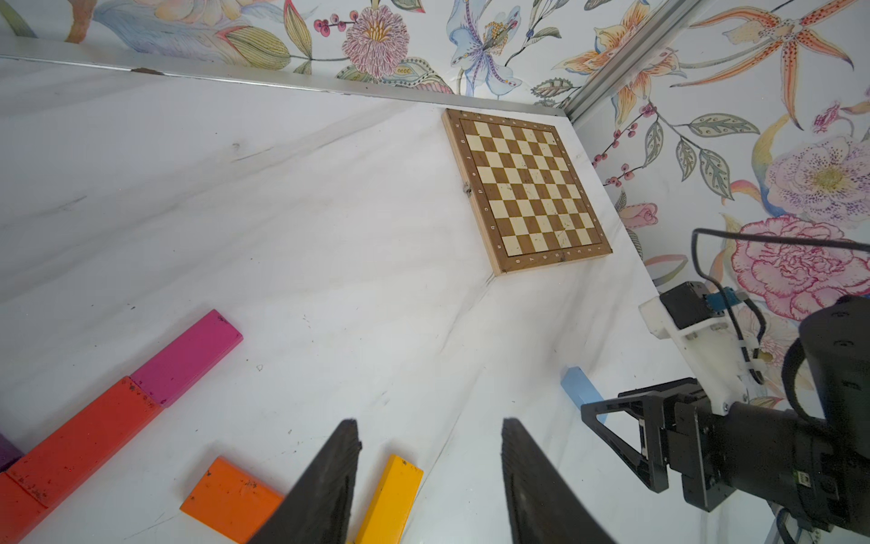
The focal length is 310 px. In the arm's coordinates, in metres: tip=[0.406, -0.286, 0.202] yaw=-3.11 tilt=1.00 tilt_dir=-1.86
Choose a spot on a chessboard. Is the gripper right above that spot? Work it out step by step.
Chessboard: pixel (526, 188)
Spot straight below the gripper: (331, 431)
Offset right in the picture: about 0.238 m
Offset up in the picture: about 0.298 m
Picture right, in the arm's axes = (cos(yaw), sin(yaw)) = (cos(-3.11), sin(-3.11)) = (-1.000, -0.032)
Picture up, in the arm's axes = (-sin(yaw), cos(yaw)) = (0.032, -1.000)
Move = offset right * picture right + offset up * picture up = 0.238 * (-1.000, -0.032) + 0.298 * (0.032, -1.000) = (-0.228, -0.306) m
New position = tip + move = (0.406, -0.286) + (-0.228, -0.306) = (0.178, -0.592) m
Distance to move = sqrt((-0.228)^2 + (-0.306)^2) = 0.382 m
Lined up (within 0.02 m)? 0.382 >= 0.02, so no
